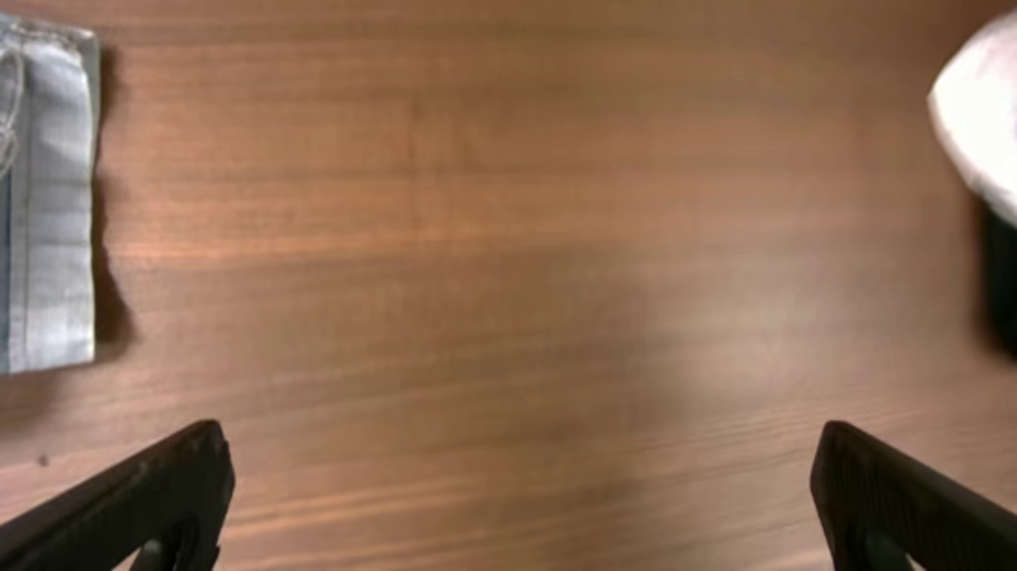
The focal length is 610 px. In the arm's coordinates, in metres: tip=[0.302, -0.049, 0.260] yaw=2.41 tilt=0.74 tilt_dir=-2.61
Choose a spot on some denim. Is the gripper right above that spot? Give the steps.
Denim: at (15, 67)
Spot straight below the gripper: (400, 402)
Offset right in the picture ≈ -0.204 m
Offset up in the picture ≈ 0.163 m
Picture right, in the arm's axes = (cos(yaw), sin(yaw)) = (cos(2.41), sin(2.41)) = (-0.744, 0.668)
Picture up, in the arm's axes = (-sin(yaw), cos(yaw)) = (-0.668, -0.744)
Move = offset right * picture right + offset up * picture up = -0.204 * (-0.744, 0.668) + 0.163 * (-0.668, -0.744) = (0.043, -0.258) m
New position = tip + move = (0.302, -0.049) + (0.043, -0.258) = (0.345, -0.307) m
Distance to move = sqrt(0.043^2 + (-0.258)^2) = 0.262 m
Lined up (within 0.02 m)? 0.262 >= 0.02, so no
